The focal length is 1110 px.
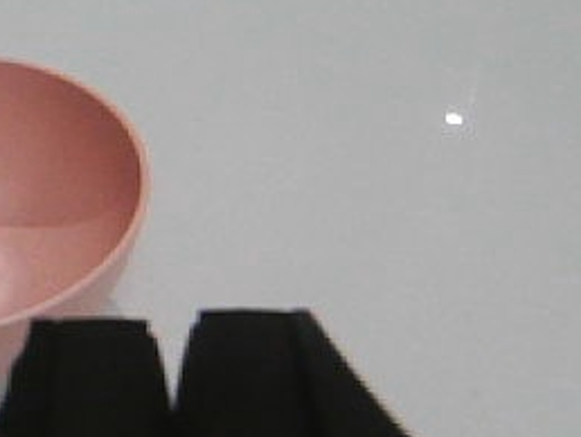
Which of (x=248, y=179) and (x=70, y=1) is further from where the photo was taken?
(x=70, y=1)

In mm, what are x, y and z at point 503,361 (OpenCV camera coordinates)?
(71, 48, 401)

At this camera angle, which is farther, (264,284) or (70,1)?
(70,1)

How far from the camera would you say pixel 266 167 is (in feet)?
1.504

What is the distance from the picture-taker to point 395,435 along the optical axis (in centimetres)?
9.4

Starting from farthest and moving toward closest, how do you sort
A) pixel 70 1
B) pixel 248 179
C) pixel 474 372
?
pixel 70 1 → pixel 248 179 → pixel 474 372

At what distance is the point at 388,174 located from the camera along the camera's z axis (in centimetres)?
46.6

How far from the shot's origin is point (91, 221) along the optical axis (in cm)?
38.6

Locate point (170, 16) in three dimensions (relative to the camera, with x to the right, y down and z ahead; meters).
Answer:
(-0.058, -0.098, 0.532)

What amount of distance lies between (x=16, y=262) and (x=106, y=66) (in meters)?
0.139

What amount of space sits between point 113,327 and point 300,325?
0.018 m

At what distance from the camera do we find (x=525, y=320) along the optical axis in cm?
41.6

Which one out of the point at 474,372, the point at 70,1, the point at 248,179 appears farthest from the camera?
the point at 70,1

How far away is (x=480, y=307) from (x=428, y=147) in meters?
0.090

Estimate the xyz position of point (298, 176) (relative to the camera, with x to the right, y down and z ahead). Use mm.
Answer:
(3, -17, 457)

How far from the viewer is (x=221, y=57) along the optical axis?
1.680ft

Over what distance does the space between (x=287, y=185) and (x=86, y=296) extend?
146 millimetres

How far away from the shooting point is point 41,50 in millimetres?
499

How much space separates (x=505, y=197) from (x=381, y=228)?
5.8 centimetres

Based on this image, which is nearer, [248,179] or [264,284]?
[264,284]

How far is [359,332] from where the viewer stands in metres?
0.401

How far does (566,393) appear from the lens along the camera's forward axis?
1.297 ft

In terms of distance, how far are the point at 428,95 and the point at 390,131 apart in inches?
1.37
